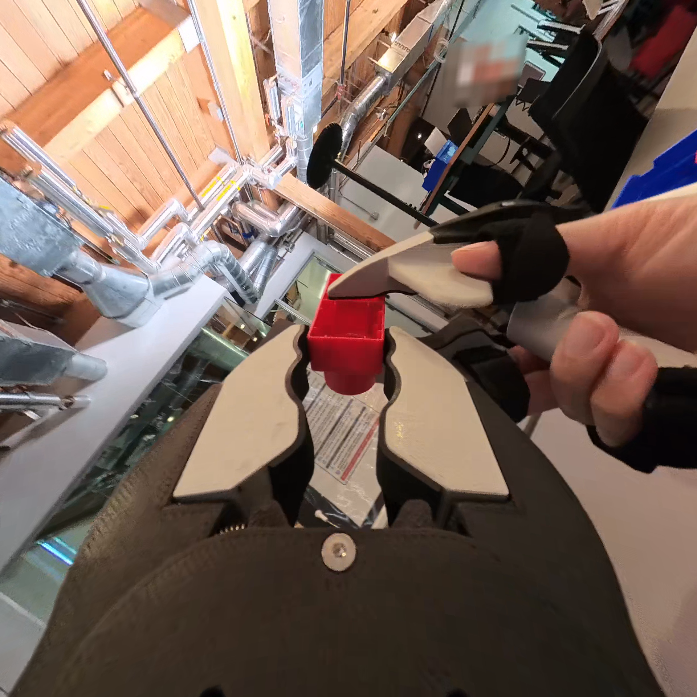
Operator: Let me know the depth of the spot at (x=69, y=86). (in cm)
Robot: It's roughly 177.1 cm from the lens.
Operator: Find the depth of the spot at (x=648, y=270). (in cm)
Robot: Maybe 10.5 cm.
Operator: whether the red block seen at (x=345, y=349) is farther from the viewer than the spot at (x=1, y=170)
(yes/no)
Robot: No
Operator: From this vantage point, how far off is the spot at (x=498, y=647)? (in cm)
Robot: About 4.0 cm from the camera.
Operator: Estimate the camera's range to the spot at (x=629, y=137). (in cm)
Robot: The spot at (x=629, y=137) sits about 97.9 cm away.
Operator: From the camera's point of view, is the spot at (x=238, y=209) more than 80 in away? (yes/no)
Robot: Yes
